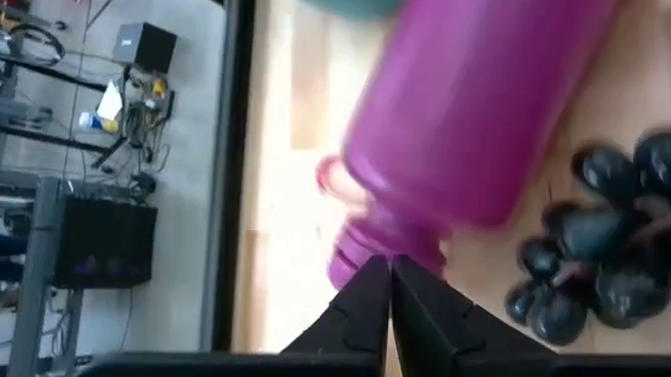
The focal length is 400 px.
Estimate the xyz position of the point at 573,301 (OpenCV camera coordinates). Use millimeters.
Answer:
(74, 35, 118)

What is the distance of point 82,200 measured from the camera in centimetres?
229.7

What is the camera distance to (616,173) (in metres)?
0.118

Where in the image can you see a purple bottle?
(484, 110)

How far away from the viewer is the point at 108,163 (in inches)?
130.15

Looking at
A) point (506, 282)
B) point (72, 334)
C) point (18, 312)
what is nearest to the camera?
point (506, 282)

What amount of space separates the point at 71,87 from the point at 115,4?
3.014ft

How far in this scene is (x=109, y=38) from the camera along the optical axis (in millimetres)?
3844

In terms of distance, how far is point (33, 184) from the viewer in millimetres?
2560

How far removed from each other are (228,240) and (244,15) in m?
0.197

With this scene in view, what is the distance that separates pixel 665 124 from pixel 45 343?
10.992ft

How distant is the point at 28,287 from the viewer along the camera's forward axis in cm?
217.9

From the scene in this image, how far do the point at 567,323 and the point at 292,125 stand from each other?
22.0cm

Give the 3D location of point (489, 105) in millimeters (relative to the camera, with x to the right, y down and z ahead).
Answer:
(42, -23, 107)

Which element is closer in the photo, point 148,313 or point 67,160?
point 148,313

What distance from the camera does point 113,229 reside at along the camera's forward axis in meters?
2.405

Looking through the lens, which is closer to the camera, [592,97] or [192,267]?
[592,97]

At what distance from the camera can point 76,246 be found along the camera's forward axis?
2.259 m
